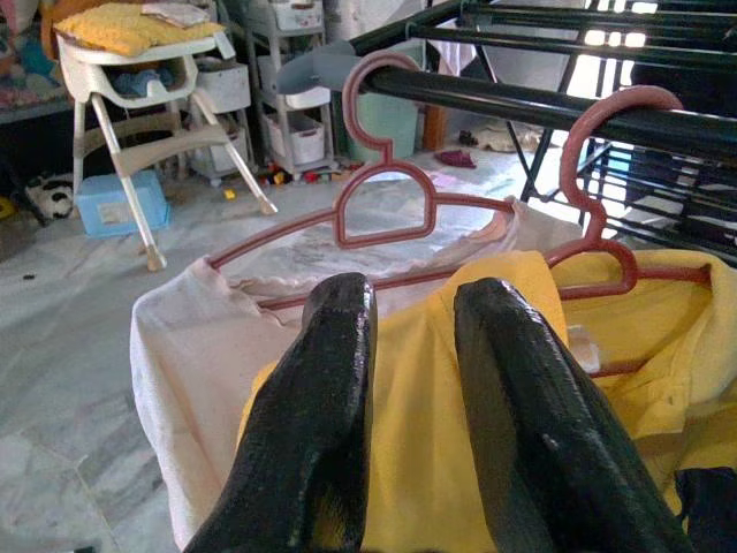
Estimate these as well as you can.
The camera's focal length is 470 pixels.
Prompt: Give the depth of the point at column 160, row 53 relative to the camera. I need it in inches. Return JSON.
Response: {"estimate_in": 55.3}

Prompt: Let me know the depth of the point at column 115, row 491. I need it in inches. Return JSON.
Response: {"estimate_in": 37.4}

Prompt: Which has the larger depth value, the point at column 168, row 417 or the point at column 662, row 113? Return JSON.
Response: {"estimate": "point at column 168, row 417"}

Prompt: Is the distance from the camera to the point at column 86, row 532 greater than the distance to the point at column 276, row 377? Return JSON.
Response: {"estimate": true}

